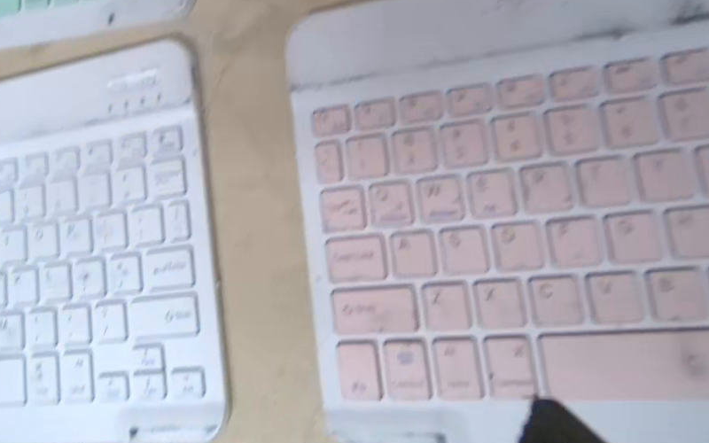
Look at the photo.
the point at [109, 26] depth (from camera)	250 mm
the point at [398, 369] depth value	232 mm
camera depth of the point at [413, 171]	233 mm
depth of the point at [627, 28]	226 mm
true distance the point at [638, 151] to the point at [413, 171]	74 mm
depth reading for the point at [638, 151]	226 mm
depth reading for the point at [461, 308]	230 mm
